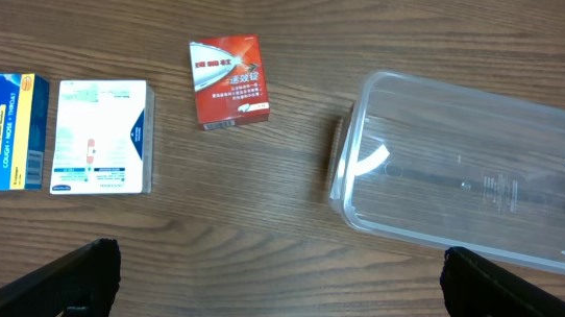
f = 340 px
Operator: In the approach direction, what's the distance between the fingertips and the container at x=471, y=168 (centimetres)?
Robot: To be level with the container at x=471, y=168, the gripper must still advance 25.2 cm.
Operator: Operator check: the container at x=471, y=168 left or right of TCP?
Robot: To reach the container at x=471, y=168, the hand has to go right.
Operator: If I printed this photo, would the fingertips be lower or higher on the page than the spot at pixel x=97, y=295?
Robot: The fingertips are higher in the photo.
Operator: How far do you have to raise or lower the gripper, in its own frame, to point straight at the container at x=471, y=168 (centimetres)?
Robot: The TCP, moving up or down in the gripper's frame to center on the container at x=471, y=168, needs to go 12.2 cm down.
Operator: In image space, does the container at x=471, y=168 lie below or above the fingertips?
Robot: In the photo, the container at x=471, y=168 is above the fingertips.
